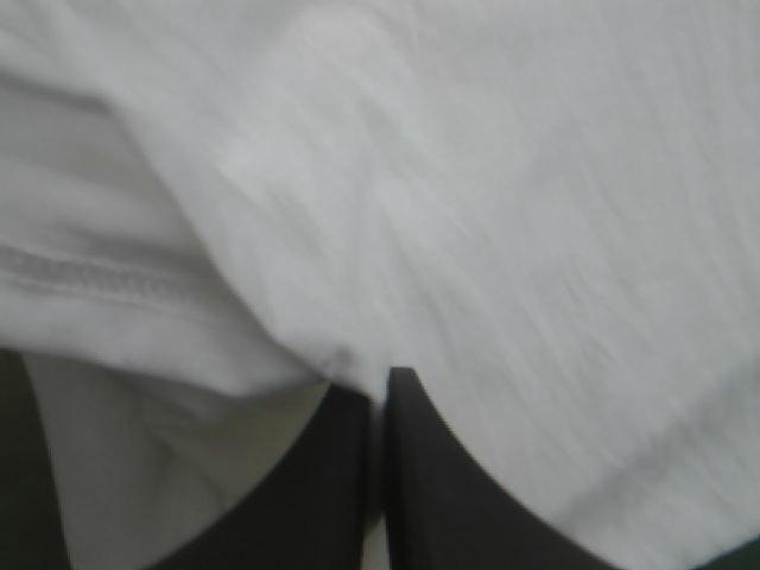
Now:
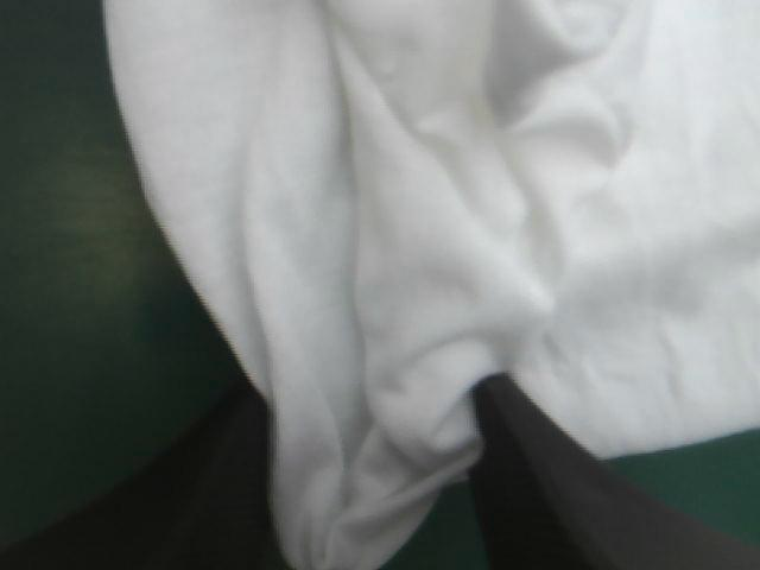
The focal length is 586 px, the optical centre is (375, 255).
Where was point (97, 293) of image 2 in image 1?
out of view
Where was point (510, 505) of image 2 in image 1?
on the gripper
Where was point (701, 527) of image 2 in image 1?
on the gripper
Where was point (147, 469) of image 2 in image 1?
on the gripper
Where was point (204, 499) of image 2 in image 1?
on the gripper
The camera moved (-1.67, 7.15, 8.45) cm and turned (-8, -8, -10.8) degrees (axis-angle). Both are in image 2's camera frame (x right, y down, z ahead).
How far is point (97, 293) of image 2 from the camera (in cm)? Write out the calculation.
Match in image 1: out of view, so can't triangulate
Depth ~ 10.6 cm
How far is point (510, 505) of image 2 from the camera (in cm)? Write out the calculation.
Match in image 1: it moves with the camera, so can't triangulate
Depth ~ 9.3 cm
